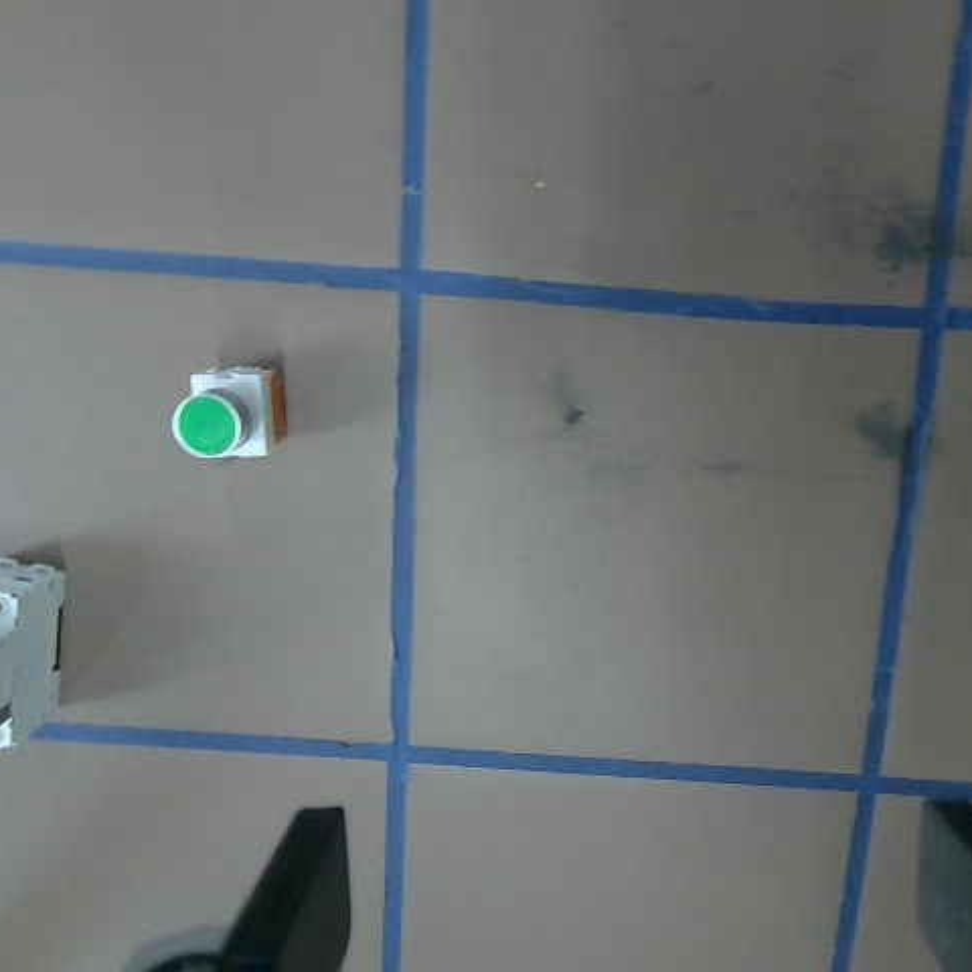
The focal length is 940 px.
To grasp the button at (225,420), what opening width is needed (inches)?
Approximately 1.1 in.
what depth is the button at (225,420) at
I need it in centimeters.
Somewhere near 38.6 cm.
